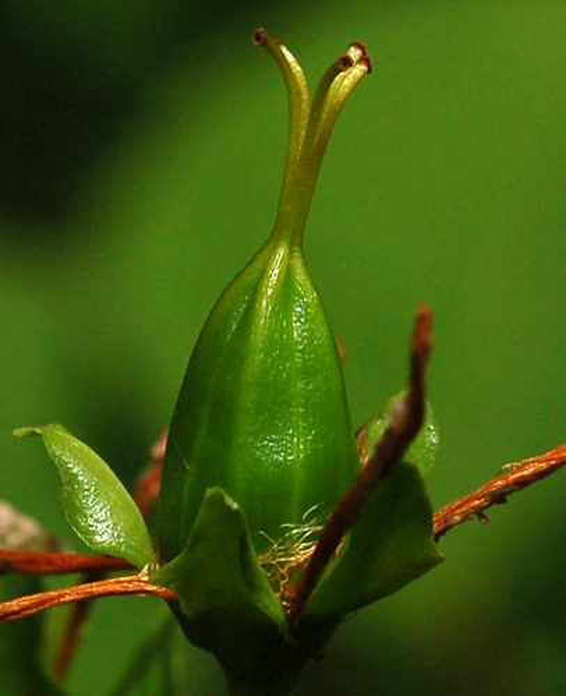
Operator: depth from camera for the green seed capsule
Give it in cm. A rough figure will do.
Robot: Estimated at 7 centimetres.
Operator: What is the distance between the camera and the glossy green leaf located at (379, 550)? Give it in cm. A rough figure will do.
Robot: Looks like 7 centimetres.
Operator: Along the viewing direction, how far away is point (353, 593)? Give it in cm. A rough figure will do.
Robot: The depth is 7 centimetres.
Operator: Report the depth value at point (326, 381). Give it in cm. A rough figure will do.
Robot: 7 centimetres from the camera.
